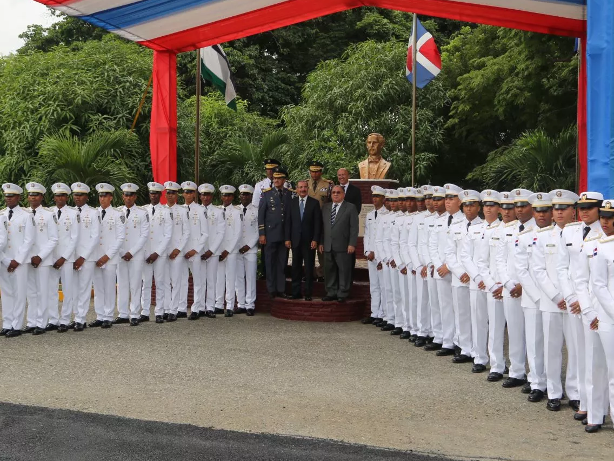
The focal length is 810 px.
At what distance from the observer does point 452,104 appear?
21158 millimetres

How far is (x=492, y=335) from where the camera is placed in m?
7.65

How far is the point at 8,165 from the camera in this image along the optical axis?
53.4 ft

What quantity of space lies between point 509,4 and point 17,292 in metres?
7.00

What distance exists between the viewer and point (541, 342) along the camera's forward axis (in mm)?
6957

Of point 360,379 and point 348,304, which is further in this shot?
point 348,304

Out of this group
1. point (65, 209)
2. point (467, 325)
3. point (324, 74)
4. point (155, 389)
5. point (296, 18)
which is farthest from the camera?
point (324, 74)

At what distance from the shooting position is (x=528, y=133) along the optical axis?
1644 cm

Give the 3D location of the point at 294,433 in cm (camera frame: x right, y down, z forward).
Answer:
(-9, 136, 544)

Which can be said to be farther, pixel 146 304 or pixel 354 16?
pixel 354 16

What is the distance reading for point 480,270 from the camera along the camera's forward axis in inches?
307

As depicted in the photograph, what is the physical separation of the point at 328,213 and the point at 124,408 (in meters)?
5.42

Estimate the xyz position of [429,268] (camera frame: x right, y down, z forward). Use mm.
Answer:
(1350, 413, 9041)

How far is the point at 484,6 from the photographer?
10.7 meters

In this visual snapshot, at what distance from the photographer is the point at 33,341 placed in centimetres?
895

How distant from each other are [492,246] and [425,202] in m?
2.24

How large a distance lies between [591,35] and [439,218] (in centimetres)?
260

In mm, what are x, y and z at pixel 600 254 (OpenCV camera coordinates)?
(2005, 161, 5687)

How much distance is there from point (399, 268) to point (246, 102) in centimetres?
1494

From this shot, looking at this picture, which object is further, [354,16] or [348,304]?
[354,16]

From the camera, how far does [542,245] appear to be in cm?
669

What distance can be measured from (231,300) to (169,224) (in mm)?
1464

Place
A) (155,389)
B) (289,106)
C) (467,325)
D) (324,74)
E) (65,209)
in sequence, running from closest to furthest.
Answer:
1. (155,389)
2. (467,325)
3. (65,209)
4. (324,74)
5. (289,106)
